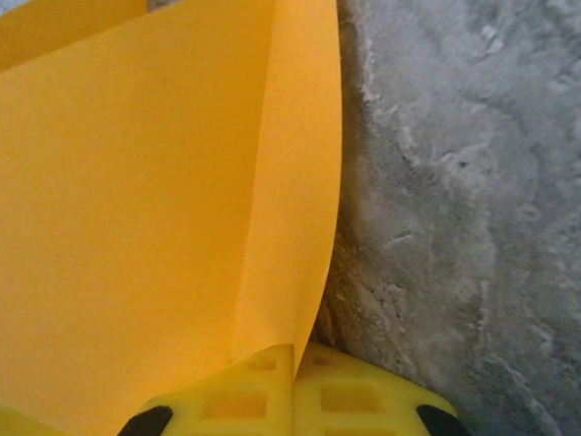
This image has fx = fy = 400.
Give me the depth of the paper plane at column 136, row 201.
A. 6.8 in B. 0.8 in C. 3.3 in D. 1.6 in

C

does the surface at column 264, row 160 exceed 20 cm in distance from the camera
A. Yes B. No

B

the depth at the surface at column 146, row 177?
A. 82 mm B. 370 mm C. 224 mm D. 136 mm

A

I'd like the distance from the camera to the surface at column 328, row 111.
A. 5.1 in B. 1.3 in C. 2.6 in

C

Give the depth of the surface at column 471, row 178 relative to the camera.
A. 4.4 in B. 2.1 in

B

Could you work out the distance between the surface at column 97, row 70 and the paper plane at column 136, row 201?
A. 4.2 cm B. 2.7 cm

B

